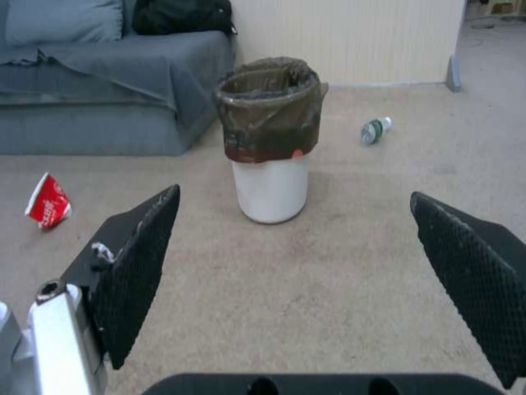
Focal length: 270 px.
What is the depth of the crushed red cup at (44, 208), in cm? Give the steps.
Physical span ≈ 11.7 cm
Endpoints: (35, 221), (61, 188)
Apparent span = sqrt((61 - 35)^2 + (221 - 188)^2) = 42 px
Depth = focal length * physical span / apparent span = 270 * 11.7 / 42 = 75.2 cm
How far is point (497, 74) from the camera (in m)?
1.468
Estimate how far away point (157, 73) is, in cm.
90.6
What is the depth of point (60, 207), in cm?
79.7
